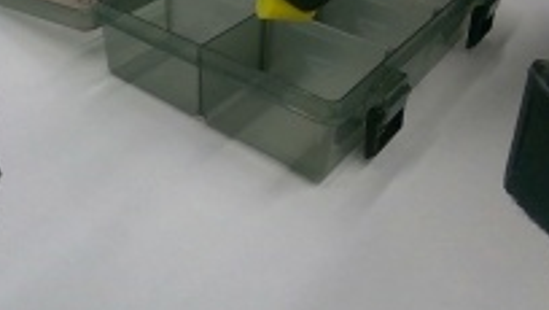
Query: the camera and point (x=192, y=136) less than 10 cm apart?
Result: No
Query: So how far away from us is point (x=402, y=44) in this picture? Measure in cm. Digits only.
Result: 24.3
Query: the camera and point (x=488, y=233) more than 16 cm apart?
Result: Yes
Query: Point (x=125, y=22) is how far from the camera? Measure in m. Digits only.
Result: 0.251
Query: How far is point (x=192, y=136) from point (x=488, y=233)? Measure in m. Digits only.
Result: 0.124
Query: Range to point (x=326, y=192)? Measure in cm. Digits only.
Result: 23.8
